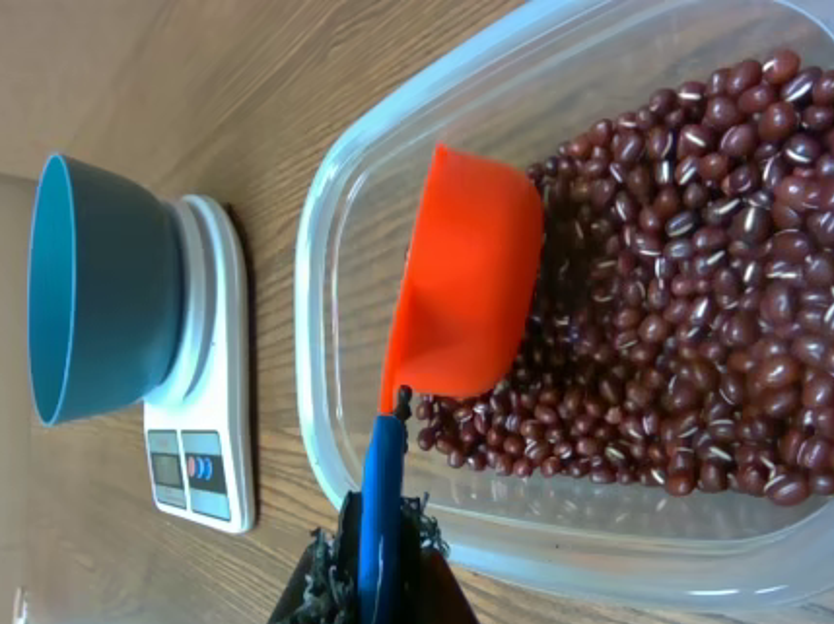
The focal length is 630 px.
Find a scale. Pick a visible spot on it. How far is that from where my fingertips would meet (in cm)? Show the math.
Where the fingertips would meet: pixel (394, 579), depth ~ 9.5 cm
Scale: pixel (195, 409), depth ~ 40.4 cm
Ahead = object depth - fingertip depth = 40.4 - 9.5 = 30.9 cm
Right of the fingertips ~ -12.8 cm
Down from the fingertips ~ 0.5 cm
Total distance = sqrt(ahead**2 + right**2 + down**2) = sqrt(30.9**2 + (-12.8)**2 + 0.5**2) = 33.4 cm
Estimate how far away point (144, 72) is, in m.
0.604
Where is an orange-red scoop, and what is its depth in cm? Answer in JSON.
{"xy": [471, 269], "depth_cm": 14.8}
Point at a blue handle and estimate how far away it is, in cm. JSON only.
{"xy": [376, 483], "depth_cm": 8.7}
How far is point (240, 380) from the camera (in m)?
0.378
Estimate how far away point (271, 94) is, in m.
0.388
